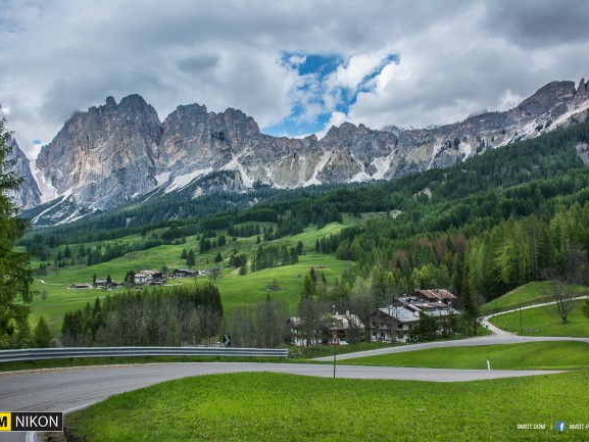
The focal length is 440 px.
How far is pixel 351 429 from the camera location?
13927mm

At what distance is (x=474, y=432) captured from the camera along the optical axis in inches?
542

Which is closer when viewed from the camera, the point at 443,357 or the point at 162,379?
the point at 162,379

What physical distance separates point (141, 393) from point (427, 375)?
22.4 m

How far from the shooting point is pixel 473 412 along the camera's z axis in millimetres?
16367

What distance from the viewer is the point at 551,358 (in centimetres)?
4778

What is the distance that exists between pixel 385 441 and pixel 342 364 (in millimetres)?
28389

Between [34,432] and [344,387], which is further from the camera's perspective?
[344,387]

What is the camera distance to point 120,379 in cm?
2421

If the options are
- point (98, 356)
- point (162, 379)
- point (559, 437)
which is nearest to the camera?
point (559, 437)

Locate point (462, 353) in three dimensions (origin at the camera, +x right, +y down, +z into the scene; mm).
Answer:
(24431, 19248, 63595)

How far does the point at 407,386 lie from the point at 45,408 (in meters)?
17.0

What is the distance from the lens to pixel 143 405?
1694 centimetres

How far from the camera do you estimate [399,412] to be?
1635 centimetres

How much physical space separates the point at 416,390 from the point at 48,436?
1614 cm

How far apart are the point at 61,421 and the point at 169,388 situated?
5.78m

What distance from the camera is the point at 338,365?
127 feet

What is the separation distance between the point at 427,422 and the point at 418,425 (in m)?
0.65

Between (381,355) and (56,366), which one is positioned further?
(381,355)

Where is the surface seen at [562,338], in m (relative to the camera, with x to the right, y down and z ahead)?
(38.27, 16.73, 62.48)

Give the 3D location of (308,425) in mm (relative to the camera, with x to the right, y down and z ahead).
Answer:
(468, 6676, 14343)

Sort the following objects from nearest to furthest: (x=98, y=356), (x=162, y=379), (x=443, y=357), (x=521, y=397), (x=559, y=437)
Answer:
1. (x=559, y=437)
2. (x=521, y=397)
3. (x=162, y=379)
4. (x=98, y=356)
5. (x=443, y=357)

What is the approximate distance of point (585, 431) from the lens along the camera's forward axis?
13.6m
